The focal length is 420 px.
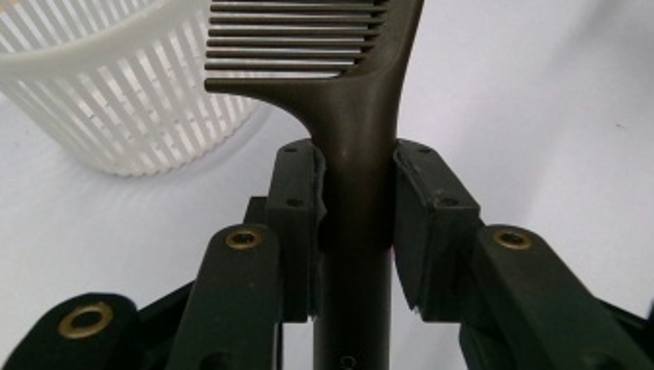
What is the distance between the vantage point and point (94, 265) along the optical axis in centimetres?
19.3

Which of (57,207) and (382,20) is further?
(57,207)

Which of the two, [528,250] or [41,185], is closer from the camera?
[528,250]

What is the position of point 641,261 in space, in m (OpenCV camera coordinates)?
(0.144, 0.035, 0.194)

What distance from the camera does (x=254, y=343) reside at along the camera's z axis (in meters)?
0.053

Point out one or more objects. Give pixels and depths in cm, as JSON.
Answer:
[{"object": "white slatted basket", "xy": [96, 78], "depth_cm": 14.9}, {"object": "dark comb", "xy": [353, 67], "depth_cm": 9.6}]

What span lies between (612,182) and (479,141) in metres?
0.068

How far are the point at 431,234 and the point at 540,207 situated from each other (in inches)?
6.13

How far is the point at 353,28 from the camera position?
0.095 meters

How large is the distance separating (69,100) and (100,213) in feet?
0.229

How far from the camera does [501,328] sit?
0.210 ft

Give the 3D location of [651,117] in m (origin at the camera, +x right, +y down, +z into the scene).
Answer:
(0.184, -0.038, 0.238)

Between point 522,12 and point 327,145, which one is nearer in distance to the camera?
point 327,145

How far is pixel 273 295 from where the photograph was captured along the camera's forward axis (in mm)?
61

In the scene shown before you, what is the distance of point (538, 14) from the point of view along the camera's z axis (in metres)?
0.284

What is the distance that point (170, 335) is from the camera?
0.229ft

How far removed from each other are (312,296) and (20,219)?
0.191m

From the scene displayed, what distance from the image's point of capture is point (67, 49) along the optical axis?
135 millimetres
